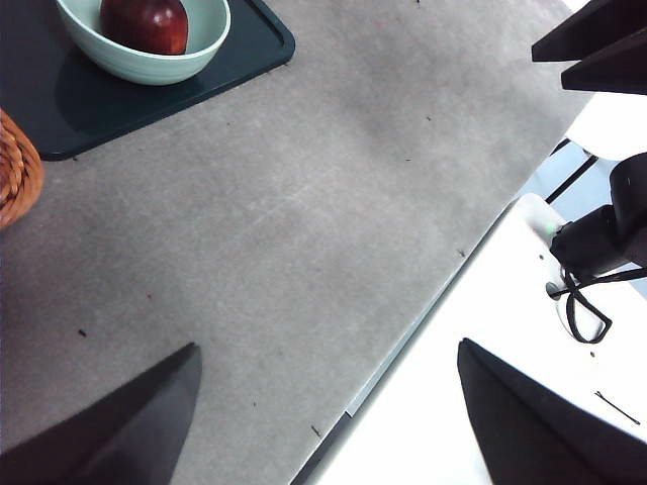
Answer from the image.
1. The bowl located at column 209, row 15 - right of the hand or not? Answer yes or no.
no
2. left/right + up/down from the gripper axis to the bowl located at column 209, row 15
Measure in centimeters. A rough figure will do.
left by 10 cm and up by 11 cm
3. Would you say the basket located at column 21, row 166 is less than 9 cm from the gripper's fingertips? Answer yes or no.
no
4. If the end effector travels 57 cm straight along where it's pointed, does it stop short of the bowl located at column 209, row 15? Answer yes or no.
no
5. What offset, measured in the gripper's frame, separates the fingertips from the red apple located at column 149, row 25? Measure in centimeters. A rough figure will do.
left by 13 cm, up by 10 cm and forward by 25 cm
